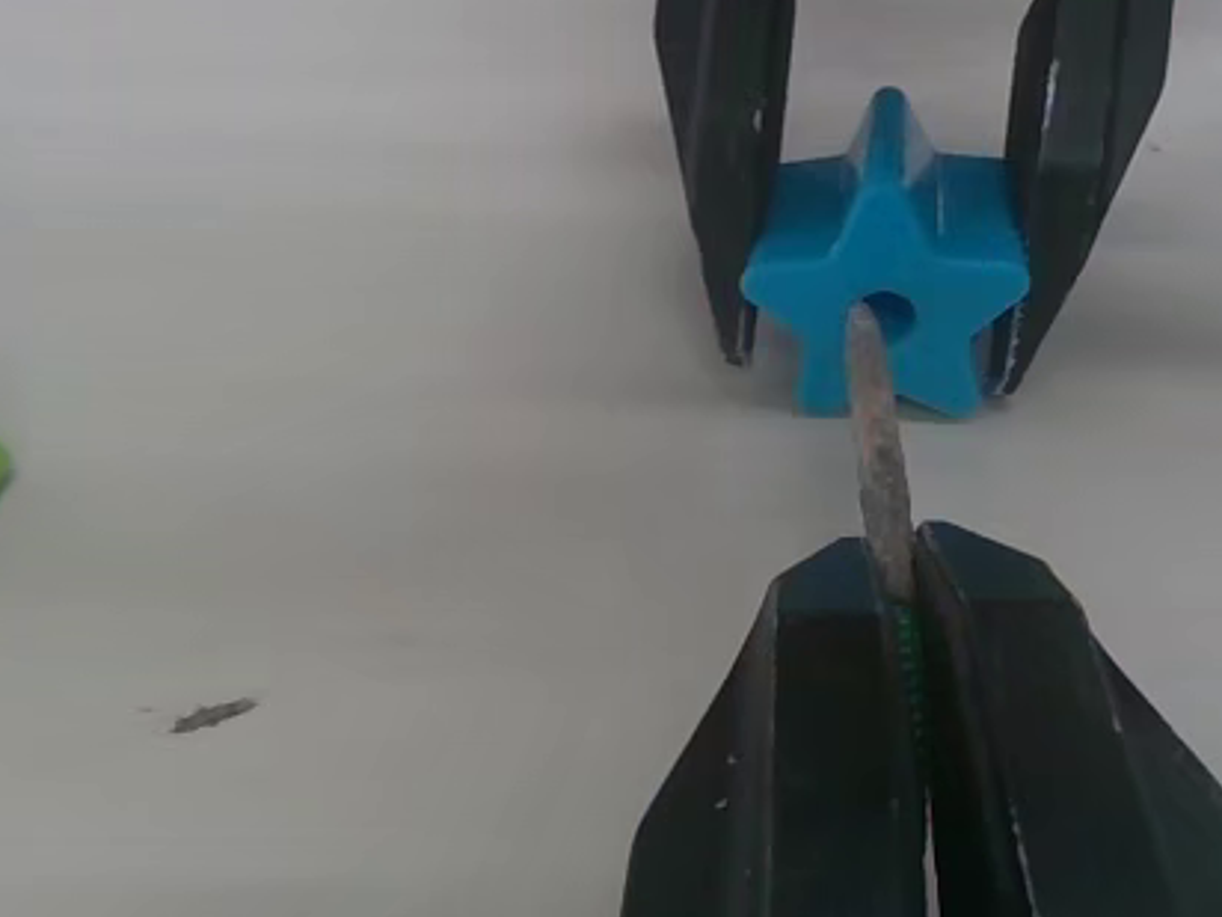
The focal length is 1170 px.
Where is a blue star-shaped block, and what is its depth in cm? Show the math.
Location: (882, 289)
Edge pixels: (770, 222), (1016, 307)
Size in pixels = √((1016 − 770)² + (307 − 222)²) = 260 px
Physical size ≈ 3.2 cm
Depth = focal length × physical size ÷ size in pixels = 1170 × 3.2 ÷ 260 = 14.4 cm
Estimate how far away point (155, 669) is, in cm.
12.0
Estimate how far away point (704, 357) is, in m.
0.157
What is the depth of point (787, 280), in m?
0.139
